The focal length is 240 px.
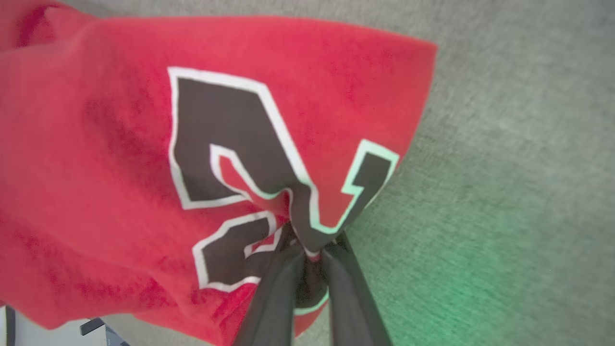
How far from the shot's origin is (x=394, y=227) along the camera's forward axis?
0.091 metres

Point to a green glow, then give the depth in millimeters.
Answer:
(456, 250), 87 millimeters

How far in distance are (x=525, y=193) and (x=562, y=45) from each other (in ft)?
0.166

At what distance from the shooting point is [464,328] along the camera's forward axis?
89 millimetres

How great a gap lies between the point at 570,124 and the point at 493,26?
0.042m

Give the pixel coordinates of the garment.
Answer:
[120, 167]

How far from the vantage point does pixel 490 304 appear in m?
0.086

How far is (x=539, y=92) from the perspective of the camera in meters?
0.076

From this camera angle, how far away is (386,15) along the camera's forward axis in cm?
8.6

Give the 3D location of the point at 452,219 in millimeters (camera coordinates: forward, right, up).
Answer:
(86, 53, -17)

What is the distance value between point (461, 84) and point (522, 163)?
0.034 metres

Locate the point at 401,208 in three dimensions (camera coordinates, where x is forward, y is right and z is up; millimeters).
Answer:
(90, 36, -14)

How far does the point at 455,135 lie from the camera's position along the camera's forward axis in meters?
0.083

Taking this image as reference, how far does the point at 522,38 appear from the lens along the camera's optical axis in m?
0.077

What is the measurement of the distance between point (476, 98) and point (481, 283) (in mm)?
67

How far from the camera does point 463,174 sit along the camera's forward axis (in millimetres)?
84

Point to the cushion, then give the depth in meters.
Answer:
(504, 144), 0.080 meters
